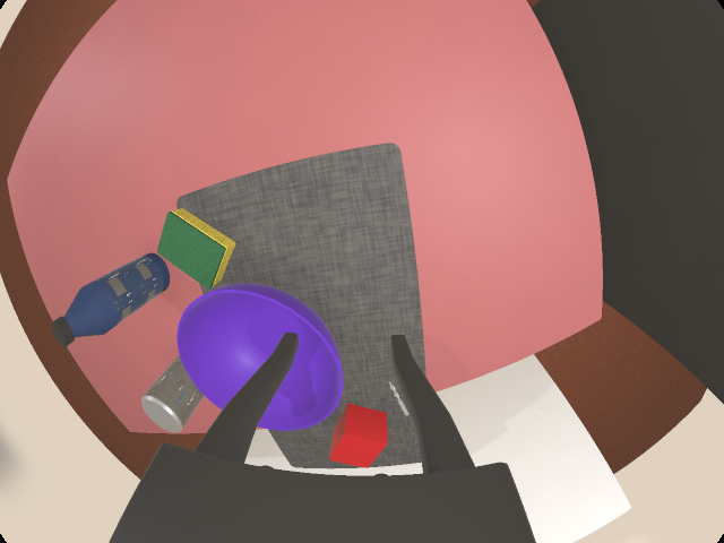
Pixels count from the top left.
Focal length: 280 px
In the image from the wrist camera, what shift lines the gripper up on the can seen at <172, 398>? A rough figure will do.
Left by 25 centimetres, then down by 17 centimetres.
Give the up/down error between the gripper's forward axis and the block seen at <359, 436>, measured in the wrist camera view. A rough figure will do.
Down by 23 centimetres.
How far are you from the drill bit seen at <399, 401>? Measure from the fingertips. A rough figure will do.
Around 27 centimetres.
Teleop here — fingers closer to the sponge seen at <195, 247> or the surface at <146, 137>?
The sponge seen at <195, 247>.
I want to know how far the can seen at <172, 398> is from the camera. A rough figure will do.
Around 29 centimetres.
Which of these is nearer to the robot's fingertips: the surface at <336, 308> or the bottle seen at <112, 299>?
The surface at <336, 308>.
Sideways, where's the bowl seen at <246, 342> compared to the fingertips? A rough figure will do.
Left by 15 centimetres.
Is the gap between the fingertips and the surface at <585, 226> smaller than 20 centimetres?
No.
